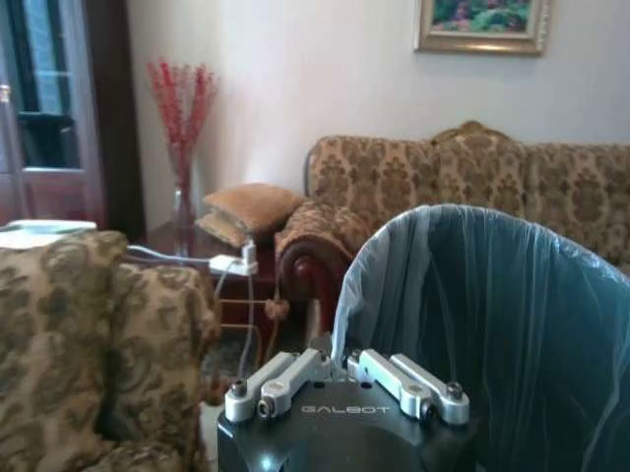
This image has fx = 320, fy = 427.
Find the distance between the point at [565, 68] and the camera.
I'd estimate 2025mm.
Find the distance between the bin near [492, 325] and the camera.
I'd estimate 249mm.
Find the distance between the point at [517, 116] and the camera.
I'd estimate 2072mm.
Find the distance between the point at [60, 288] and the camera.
I'd estimate 694mm.
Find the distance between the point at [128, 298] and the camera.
I'd estimate 796mm.
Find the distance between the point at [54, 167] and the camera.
I'd estimate 1757mm.
